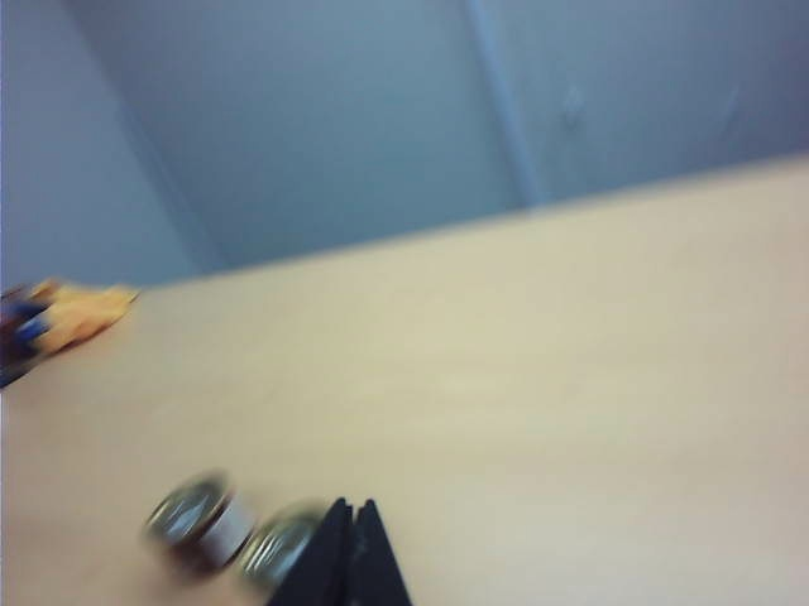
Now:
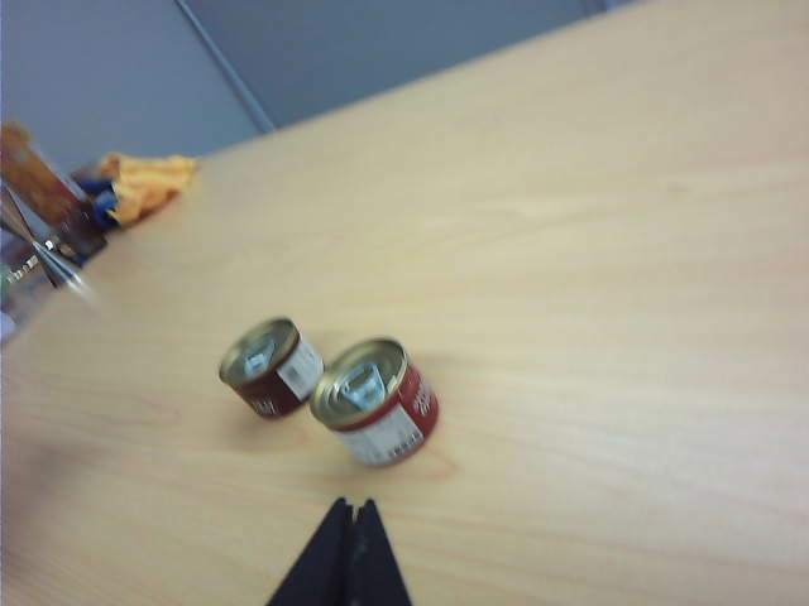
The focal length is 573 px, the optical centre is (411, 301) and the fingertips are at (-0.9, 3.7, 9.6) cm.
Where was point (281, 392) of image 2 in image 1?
[207, 552]
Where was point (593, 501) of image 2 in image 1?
out of view
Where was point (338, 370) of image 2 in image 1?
[271, 534]
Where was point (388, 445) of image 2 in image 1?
out of view
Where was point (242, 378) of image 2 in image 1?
[168, 537]
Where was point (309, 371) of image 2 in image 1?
[237, 531]
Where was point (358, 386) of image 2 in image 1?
[290, 552]
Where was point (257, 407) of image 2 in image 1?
[179, 567]
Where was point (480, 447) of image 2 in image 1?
out of view
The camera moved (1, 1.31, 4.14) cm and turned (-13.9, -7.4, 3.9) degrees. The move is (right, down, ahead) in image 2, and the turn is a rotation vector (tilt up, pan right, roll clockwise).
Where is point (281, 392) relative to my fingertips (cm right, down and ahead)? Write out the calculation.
In image 1: (207, 552)
Lens distortion: small
With the camera's turn undone = (207, 552) rotated by (13.9, 7.4, -3.9) degrees = (310, 403)
Shift in x = 310 - 281 = 29 px
Pixels from centre = 310 - 411 = -101 px
Depth = (focal length * move right - pixels from centre * move ahead) / shift = (573 * 1 - (-101) * 4.14) / 29 = (573 - (-418.14)) / 29 = 991.14 / 29 = 34.2 cm
Right of the camera = (x - centre x) * depth / focal length = (281 - 411) * 34.2 / 573 = -7.8 cm
Down from the camera = (y - centre y) * depth / focal length = (392 - 301) * 34.2 / 573 = 5.4 cm
Offset = (right, down, depth) - fingertips = (-7.8, 5.4, 34.2) - (-0.9, 3.7, 9.6) = (-6.9, 1.7, 24.6) cm
Would closing now pinch that exact spot? no
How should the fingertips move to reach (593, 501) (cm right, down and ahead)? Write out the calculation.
In image 1: out of view, so can't triangulate
Depth ~ 21.7 cm
Right of the camera = (x - centre x) * depth / focal length = (593 - 411) * 21.7 / 573 = 6.9 cm
Down from the camera = (y - centre y) * depth / focal length = (501 - 301) * 21.7 / 573 = 7.6 cm
Offset = (right, down, depth) - fingertips = (6.9, 7.6, 21.7) - (-0.9, 3.7, 9.6) = (7.8, 3.9, 12.1) cm
Would closing now pinch that exact spot? no
